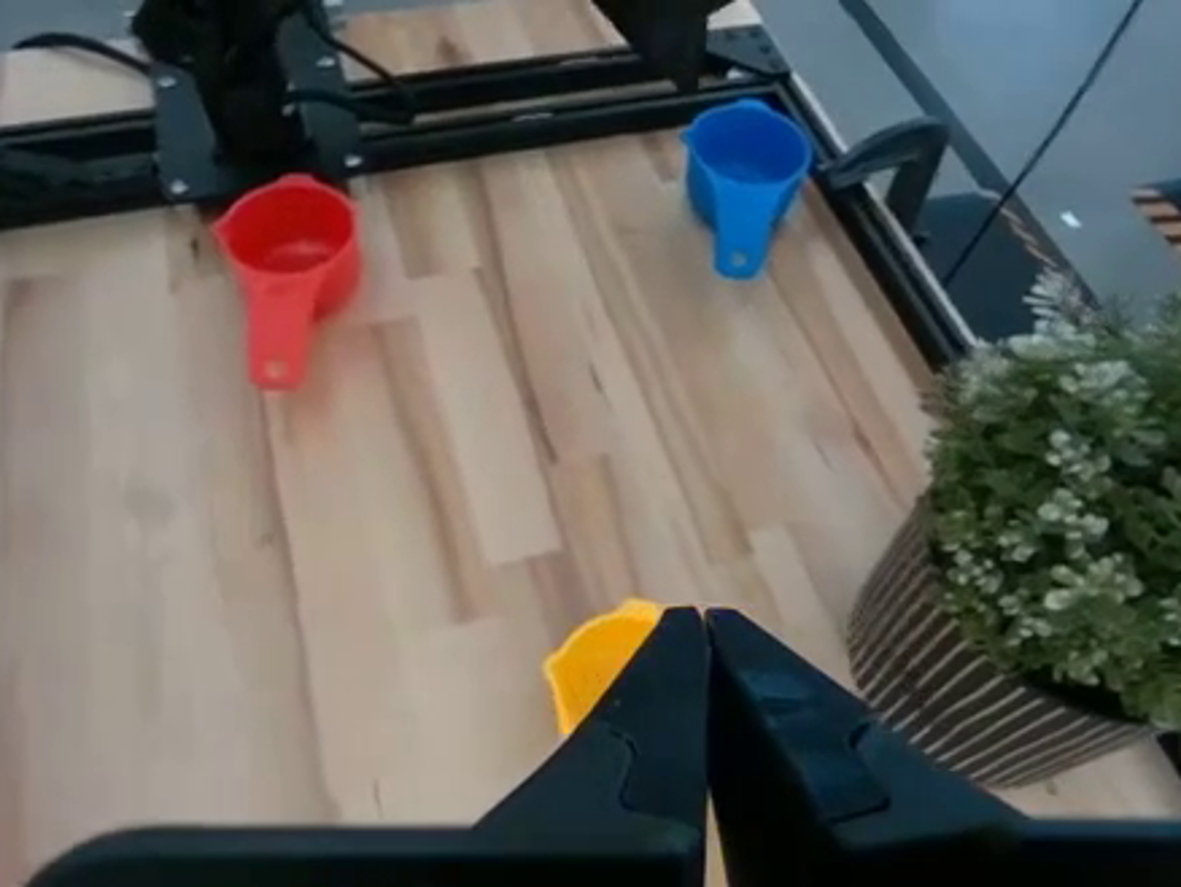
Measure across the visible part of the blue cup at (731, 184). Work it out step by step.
Actual size: about 6.7 cm
Opposite edges: (689, 164), (784, 209)
Size in the image = sqrt((784 - 689)^2 + (209 - 164)^2) = 105 px
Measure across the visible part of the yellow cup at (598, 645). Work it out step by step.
Actual size: about 6.1 cm
Opposite edges: (552, 704), (634, 600)
Size in the image = sqrt((634 - 552)^2 + (704 - 600)^2) = 132 px
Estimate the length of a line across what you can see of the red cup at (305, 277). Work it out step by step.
Actual size: about 6.7 cm
Opposite edges: (244, 293), (359, 264)
Size in the image = sqrt((359 - 244)^2 + (293 - 264)^2) = 119 px
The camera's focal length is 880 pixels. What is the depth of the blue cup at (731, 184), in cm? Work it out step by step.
Depth = focal length * actual size / size in the image = 880 * 6.7 / 105 = 56.2 cm
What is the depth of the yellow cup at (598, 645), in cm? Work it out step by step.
Depth = focal length * actual size / size in the image = 880 * 6.1 / 132 = 40.7 cm
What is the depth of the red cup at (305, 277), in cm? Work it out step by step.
Depth = focal length * actual size / size in the image = 880 * 6.7 / 119 = 49.5 cm
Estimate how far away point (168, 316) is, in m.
0.52
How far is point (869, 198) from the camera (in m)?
0.59
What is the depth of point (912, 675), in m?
0.38
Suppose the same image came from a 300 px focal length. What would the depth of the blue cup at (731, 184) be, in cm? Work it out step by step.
Depth = focal length * actual size / size in the image = 300 * 6.7 / 105 = 19.1 cm
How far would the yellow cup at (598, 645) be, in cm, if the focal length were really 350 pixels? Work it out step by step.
Depth = focal length * actual size / size in the image = 350 * 6.1 / 132 = 16.2 cm
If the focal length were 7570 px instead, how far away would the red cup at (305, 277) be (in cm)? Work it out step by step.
Depth = focal length * actual size / size in the image = 7570 * 6.7 / 119 = 426.2 cm
